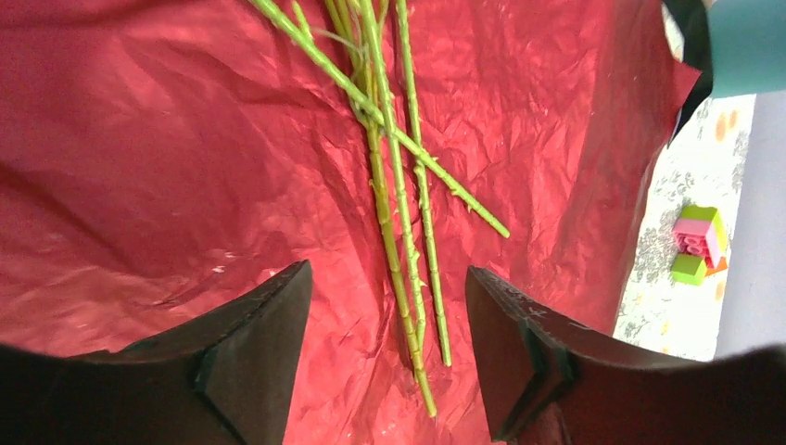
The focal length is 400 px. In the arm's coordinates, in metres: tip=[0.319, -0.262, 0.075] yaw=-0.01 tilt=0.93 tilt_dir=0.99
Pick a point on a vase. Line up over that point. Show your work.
Vase: pixel (745, 46)
Going straight down, the gripper lands at: (323, 253)
Offset right in the picture ≈ 0.403 m
Offset up in the picture ≈ 0.155 m
Picture right, in the arm's axes = (cos(yaw), sin(yaw)) = (cos(-0.01), sin(-0.01)) = (1.000, -0.010)
Picture up, in the arm's axes = (-sin(yaw), cos(yaw)) = (0.010, 1.000)
Move = offset right · picture right + offset up · picture up = 0.403 · (1.000, -0.010) + 0.155 · (0.010, 1.000) = (0.405, 0.151) m
Goal = tip + move = (0.319, -0.262) + (0.405, 0.151) = (0.724, -0.111) m
Length of the move = √(0.405² + 0.151²) = 0.432 m
Lined up already (within 0.02 m)? 0.432 ≥ 0.02, so no
